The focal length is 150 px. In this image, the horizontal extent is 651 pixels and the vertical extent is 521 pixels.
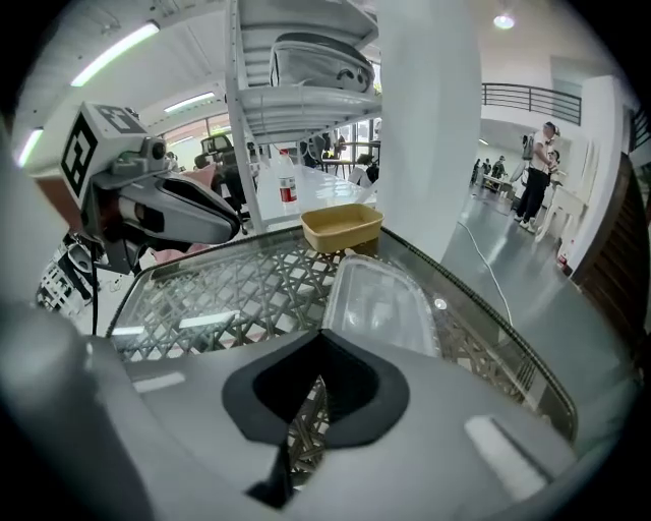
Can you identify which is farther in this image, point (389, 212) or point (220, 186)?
point (220, 186)

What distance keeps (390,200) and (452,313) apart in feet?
1.31

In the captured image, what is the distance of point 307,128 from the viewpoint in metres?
0.98

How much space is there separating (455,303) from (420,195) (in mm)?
293

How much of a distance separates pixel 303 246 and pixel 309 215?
0.242ft

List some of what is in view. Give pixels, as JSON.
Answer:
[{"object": "container", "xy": [381, 299]}]

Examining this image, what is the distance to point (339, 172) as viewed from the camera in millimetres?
2155

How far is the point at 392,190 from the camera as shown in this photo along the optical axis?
1.458 ft

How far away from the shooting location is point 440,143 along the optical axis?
0.26 m

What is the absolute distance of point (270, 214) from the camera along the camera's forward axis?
1.848 ft

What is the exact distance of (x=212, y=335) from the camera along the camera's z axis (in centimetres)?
16.8

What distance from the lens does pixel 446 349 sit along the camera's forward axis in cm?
13.6

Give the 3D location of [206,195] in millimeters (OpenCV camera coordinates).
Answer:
(-118, -62, 130)

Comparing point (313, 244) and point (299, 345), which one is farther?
point (313, 244)

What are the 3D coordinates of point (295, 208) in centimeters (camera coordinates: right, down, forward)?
(-10.8, -19.3, 59.4)

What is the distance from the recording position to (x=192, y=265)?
0.28 meters

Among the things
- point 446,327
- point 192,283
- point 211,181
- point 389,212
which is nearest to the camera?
point 446,327

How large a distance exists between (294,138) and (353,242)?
170.6cm
